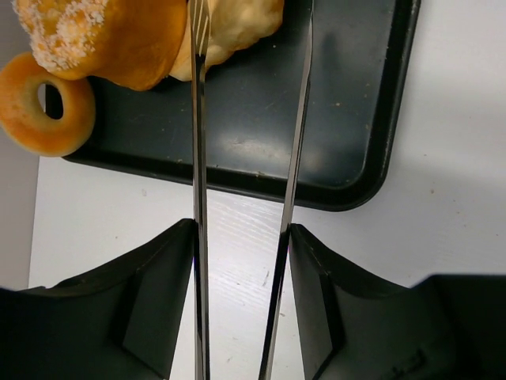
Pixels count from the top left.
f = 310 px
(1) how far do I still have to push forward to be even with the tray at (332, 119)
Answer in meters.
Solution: 0.127 m
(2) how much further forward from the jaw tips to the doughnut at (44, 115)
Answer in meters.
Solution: 0.159 m
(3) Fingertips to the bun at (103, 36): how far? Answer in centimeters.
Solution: 16.6 cm
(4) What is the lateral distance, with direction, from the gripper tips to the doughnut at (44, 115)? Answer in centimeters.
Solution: 19.3 cm left
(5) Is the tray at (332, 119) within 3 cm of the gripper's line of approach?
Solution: No
